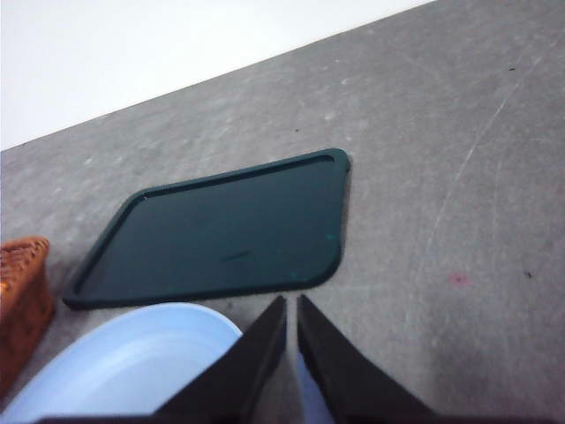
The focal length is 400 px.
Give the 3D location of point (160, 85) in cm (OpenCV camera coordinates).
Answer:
(-25.1, -24.3, 77.5)

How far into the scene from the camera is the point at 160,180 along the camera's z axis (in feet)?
1.634

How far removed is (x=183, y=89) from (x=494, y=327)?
2.289ft

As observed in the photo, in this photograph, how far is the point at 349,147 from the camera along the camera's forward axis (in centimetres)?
39.7

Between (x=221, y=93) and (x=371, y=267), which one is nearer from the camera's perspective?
(x=371, y=267)

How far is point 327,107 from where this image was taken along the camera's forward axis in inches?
19.05

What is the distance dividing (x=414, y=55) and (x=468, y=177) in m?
0.263

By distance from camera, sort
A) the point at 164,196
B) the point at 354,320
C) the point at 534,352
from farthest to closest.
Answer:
the point at 164,196
the point at 354,320
the point at 534,352

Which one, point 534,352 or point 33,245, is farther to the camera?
point 33,245

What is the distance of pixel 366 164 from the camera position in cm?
36.5

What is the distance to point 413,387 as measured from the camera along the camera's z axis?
0.679ft

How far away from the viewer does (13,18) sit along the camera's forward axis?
72.1 cm

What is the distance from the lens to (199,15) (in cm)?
68.4

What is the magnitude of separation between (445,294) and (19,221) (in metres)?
0.579

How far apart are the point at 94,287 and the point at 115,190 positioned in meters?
0.189

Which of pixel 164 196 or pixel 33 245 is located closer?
pixel 33 245

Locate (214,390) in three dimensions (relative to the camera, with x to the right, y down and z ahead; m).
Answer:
(-0.013, 0.032, 0.072)

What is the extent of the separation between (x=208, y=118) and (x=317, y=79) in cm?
17.1

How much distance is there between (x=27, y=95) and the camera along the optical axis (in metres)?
0.824

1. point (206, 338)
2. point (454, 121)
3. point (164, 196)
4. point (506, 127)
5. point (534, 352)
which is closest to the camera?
point (534, 352)

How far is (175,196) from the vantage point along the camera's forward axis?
442 mm

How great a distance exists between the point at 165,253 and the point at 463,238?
9.86 inches

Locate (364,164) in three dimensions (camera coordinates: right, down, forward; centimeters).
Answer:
(6.8, -4.2, 36.7)
